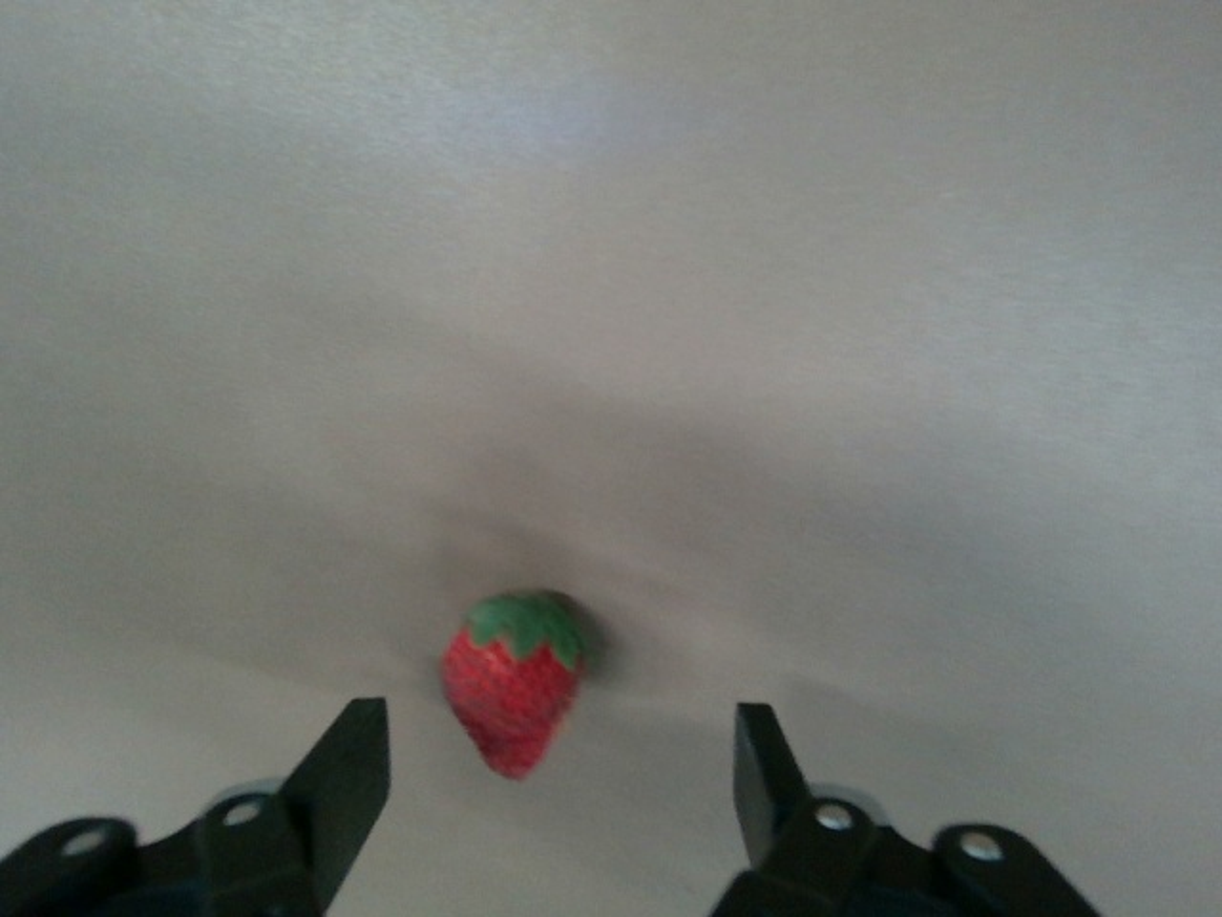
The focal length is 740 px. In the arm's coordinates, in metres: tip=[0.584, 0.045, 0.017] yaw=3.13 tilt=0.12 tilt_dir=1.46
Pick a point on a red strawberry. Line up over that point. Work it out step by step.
Red strawberry: pixel (516, 660)
Where the gripper would land: (567, 730)
Offset right in the picture ≈ -0.010 m
Offset up in the picture ≈ 0.019 m
Picture right, in the arm's axes = (cos(yaw), sin(yaw)) = (cos(3.13), sin(3.13)) = (-1.000, 0.012)
Picture up, in the arm's axes = (-sin(yaw), cos(yaw)) = (-0.012, -1.000)
Move = offset right * picture right + offset up * picture up = -0.010 * (-1.000, 0.012) + 0.019 * (-0.012, -1.000) = (0.010, -0.019) m
New position = tip + move = (0.584, 0.045) + (0.010, -0.019) = (0.594, 0.026) m
Distance to move = sqrt(0.010^2 + (-0.019)^2) = 0.021 m
Lined up before moving (within 0.02 m)? 0.021 >= 0.02, so no
